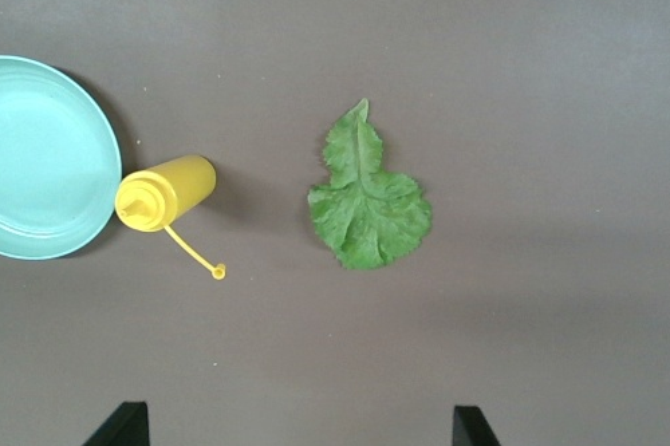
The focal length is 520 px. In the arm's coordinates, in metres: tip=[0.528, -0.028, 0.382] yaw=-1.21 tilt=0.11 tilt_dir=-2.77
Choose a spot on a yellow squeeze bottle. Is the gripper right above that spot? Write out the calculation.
Yellow squeeze bottle: pixel (158, 193)
Going straight down, the gripper lands at: (325, 204)
Error right in the image ~ -0.120 m
Error up in the image ~ 0.036 m
Image right, in the arm's axes = (cos(yaw), sin(yaw)) = (cos(-1.21), sin(-1.21)) = (0.353, -0.936)
Image up, in the arm's axes = (-sin(yaw), cos(yaw)) = (0.936, 0.353)
Move = error right * image right + error up * image up = -0.120 * (0.353, -0.936) + 0.036 * (0.936, 0.353) = (-0.009, 0.125) m
Target = tip + move = (0.528, -0.028) + (-0.009, 0.125) = (0.519, 0.097) m
Length of the move = sqrt((-0.009)**2 + 0.125**2) = 0.125 m
Lined up (within 0.02 m)? 0.125 >= 0.02, so no
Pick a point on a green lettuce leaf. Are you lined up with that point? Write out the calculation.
Green lettuce leaf: pixel (370, 213)
Going straight down, the gripper lands at: (325, 204)
Error right in the image ~ 0.046 m
Error up in the image ~ -0.011 m
Image right, in the arm's axes = (cos(yaw), sin(yaw)) = (cos(-1.21), sin(-1.21)) = (0.353, -0.936)
Image up, in the arm's axes = (-sin(yaw), cos(yaw)) = (0.936, 0.353)
Move = error right * image right + error up * image up = 0.046 * (0.353, -0.936) + (-0.011) * (0.936, 0.353) = (0.006, -0.047) m
Target = tip + move = (0.528, -0.028) + (0.006, -0.047) = (0.534, -0.075) m
Length of the move = sqrt(0.006**2 + (-0.047)**2) = 0.047 m
Lined up (within 0.02 m)? 0.047 >= 0.02, so no
